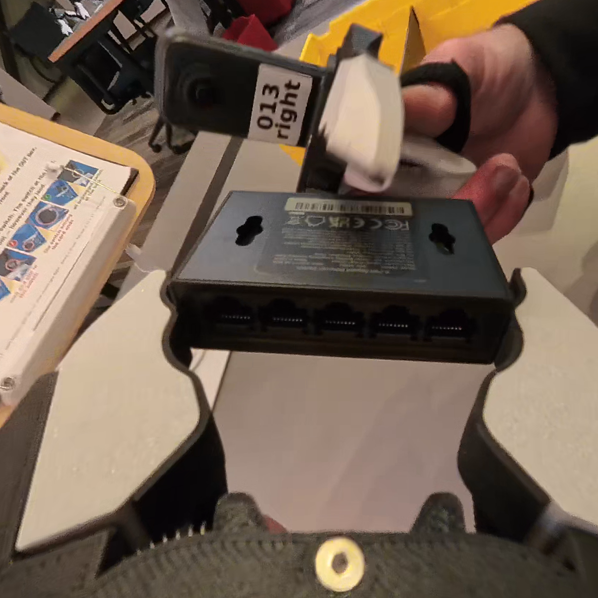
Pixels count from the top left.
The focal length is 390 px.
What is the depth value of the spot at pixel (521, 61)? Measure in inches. Roughly 6.7 inches from the viewpoint.
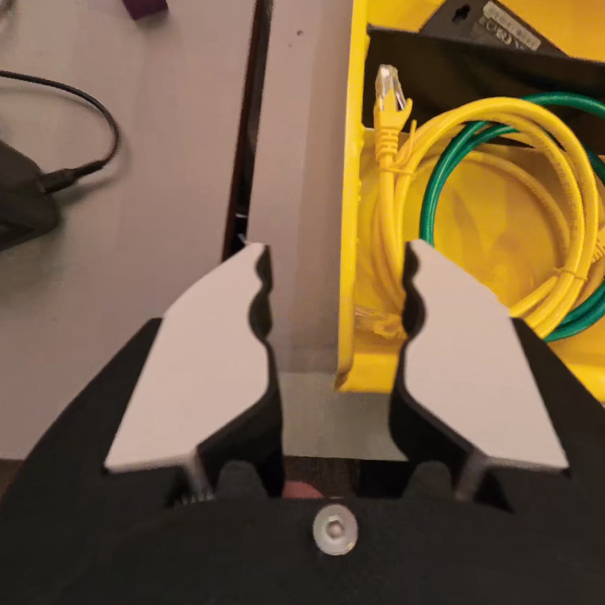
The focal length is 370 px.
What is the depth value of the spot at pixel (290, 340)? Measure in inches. Roughly 8.3 inches from the viewpoint.
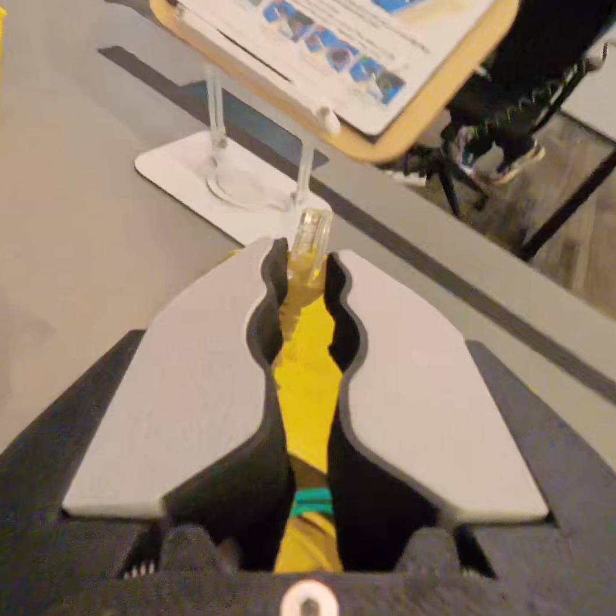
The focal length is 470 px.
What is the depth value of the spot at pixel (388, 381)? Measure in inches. Roughly 3.3 inches from the viewpoint.
